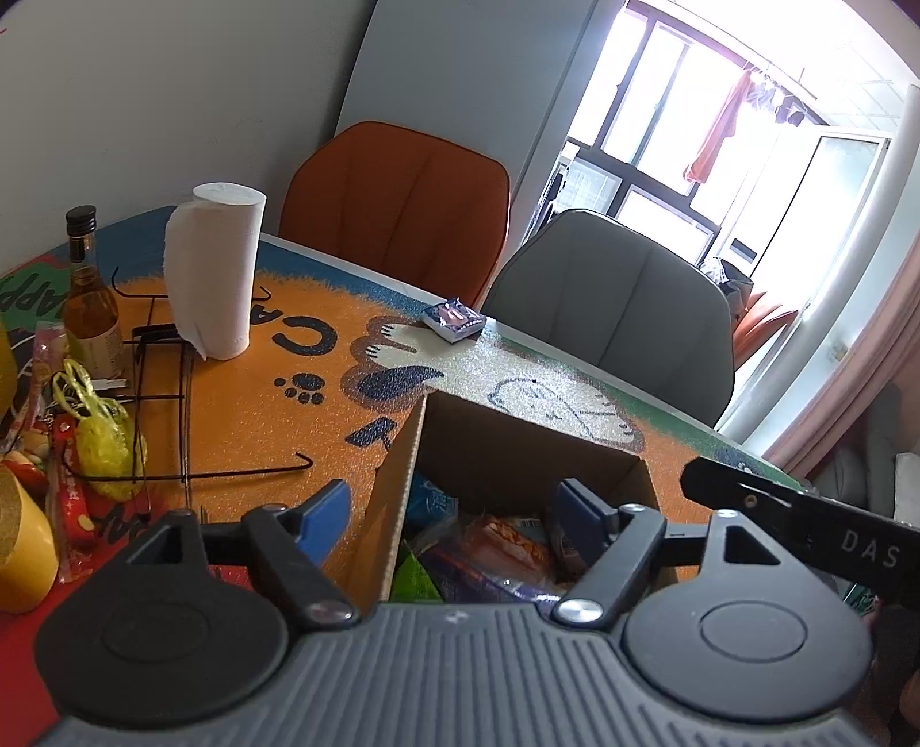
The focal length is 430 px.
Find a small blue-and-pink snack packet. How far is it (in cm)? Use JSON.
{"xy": [453, 319], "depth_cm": 49.6}
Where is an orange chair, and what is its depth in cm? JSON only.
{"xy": [402, 195], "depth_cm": 82.6}
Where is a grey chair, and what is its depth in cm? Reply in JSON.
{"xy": [621, 299], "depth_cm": 71.3}
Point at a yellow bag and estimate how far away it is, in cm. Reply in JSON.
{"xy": [106, 431], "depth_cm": 20.4}
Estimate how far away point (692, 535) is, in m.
0.085
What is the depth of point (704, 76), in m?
2.058
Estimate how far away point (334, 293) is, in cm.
48.2
